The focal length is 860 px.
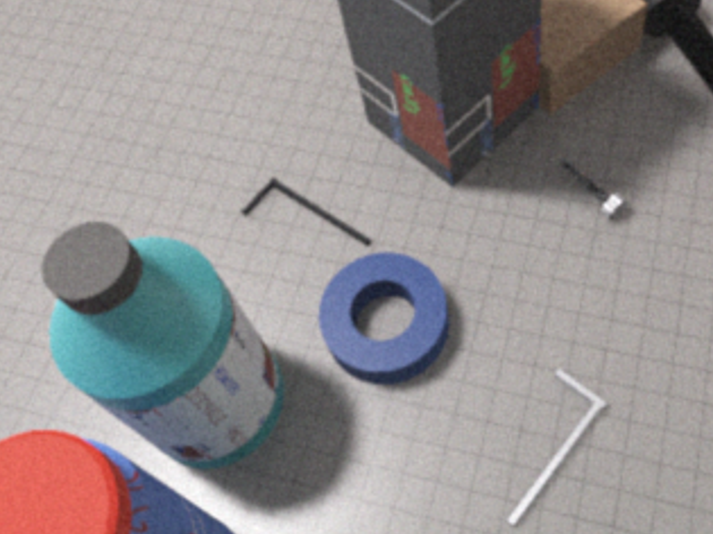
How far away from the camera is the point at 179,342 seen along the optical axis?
32.7 cm

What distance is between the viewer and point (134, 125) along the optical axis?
52.5cm

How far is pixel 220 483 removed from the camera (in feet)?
1.37

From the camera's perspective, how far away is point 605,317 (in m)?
0.42

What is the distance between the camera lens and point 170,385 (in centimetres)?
33.2

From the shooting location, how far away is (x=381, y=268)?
43.3cm

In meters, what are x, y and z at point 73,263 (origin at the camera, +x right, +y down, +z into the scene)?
(-0.096, -0.002, 0.305)

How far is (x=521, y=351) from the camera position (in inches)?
16.58

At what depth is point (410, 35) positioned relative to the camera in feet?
1.23

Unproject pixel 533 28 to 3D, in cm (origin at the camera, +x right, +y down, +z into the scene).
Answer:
(8.9, -12.0, 41.8)

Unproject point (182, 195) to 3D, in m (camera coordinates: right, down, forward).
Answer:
(-0.098, -0.041, 0.496)

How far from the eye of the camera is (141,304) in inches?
12.47
